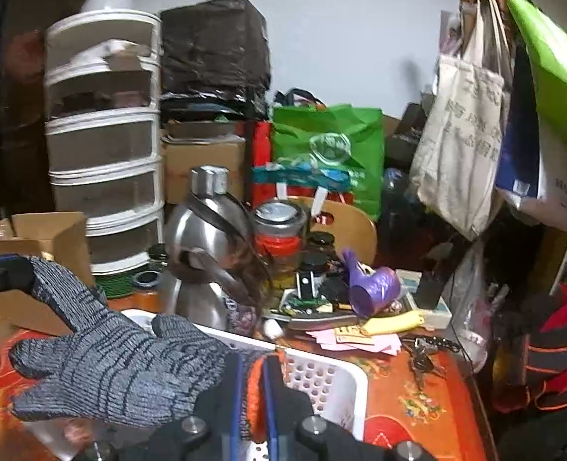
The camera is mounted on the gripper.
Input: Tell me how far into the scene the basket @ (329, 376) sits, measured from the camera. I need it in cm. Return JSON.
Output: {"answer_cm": 29.9}
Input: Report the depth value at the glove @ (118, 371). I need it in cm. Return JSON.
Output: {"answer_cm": 12.7}
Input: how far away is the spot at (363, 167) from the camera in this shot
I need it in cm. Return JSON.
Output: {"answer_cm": 94.4}
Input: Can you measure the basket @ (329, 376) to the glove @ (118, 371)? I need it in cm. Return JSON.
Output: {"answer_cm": 23.4}
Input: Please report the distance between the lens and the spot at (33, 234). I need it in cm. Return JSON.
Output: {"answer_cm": 44.2}
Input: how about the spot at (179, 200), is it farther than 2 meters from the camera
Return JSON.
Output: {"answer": false}
